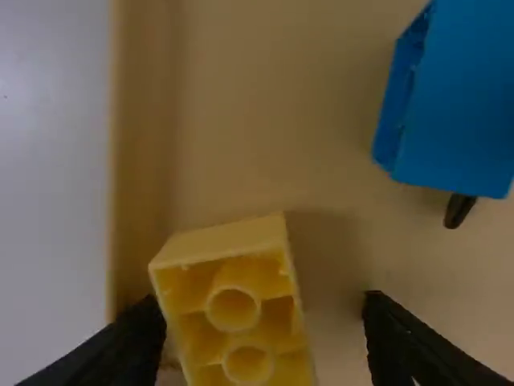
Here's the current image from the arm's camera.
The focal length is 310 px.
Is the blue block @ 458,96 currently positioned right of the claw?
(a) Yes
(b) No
(a)
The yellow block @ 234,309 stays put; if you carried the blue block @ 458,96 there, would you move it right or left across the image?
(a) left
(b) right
(a)
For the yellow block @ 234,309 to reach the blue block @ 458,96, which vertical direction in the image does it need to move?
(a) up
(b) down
(a)
